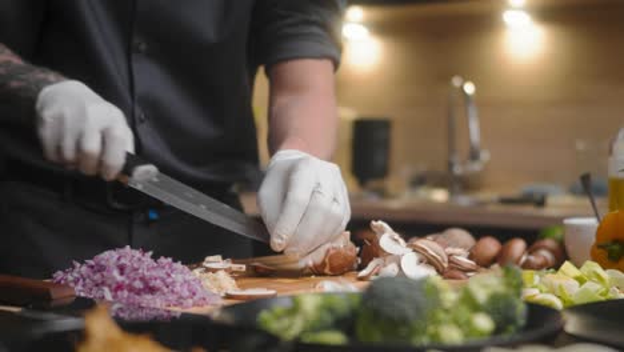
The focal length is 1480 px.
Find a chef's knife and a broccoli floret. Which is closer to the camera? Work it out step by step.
Chef's knife: at (188, 199), depth ≈ 158.9 cm
Broccoli floret: at (308, 315), depth ≈ 115.3 cm
Depths: 115.3 < 158.9
Closer: broccoli floret
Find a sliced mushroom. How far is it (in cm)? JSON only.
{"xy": [251, 294], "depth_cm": 148.9}
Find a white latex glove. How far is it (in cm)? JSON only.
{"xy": [303, 202], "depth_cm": 166.1}
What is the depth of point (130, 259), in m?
1.47
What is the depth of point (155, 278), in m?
1.45
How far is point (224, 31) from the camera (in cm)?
190.7
